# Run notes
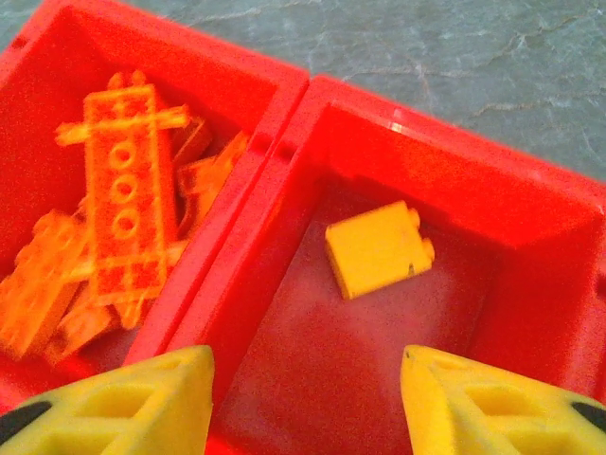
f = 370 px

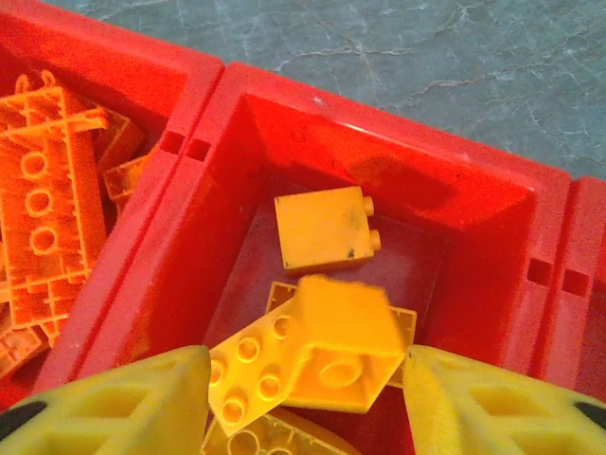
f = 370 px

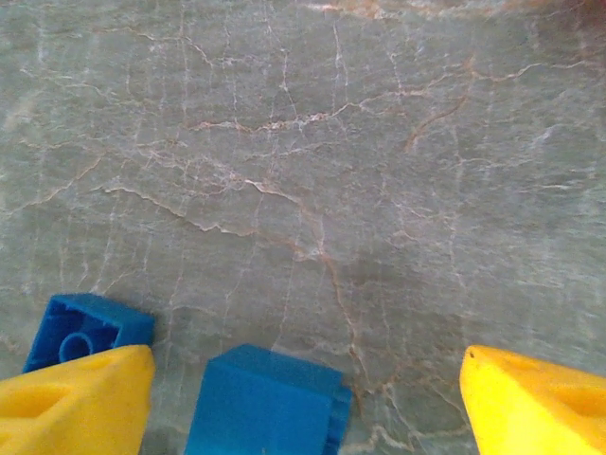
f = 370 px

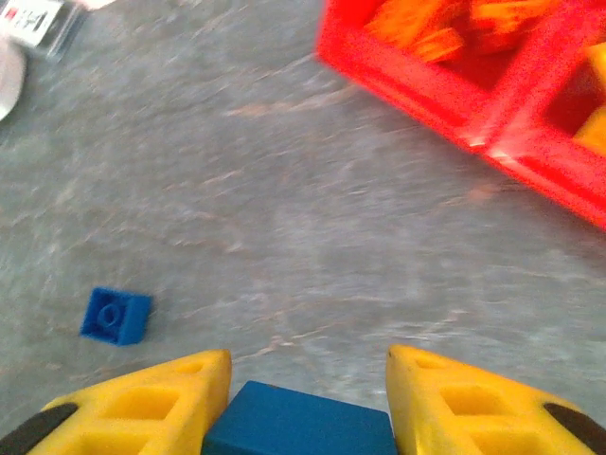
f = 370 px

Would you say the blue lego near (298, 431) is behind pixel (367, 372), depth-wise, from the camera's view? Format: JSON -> {"value": false}
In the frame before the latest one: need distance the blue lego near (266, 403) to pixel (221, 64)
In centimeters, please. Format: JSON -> {"value_cm": 13.3}
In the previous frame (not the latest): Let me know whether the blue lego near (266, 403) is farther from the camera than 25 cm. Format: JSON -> {"value": false}
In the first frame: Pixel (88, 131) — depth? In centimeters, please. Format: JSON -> {"value_cm": 16.9}
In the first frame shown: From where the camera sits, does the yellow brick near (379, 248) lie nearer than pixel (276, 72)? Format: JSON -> {"value": false}
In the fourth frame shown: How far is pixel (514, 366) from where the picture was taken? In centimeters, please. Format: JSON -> {"value_cm": 19.5}
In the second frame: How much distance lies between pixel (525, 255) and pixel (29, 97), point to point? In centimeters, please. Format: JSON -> {"value_cm": 19.8}
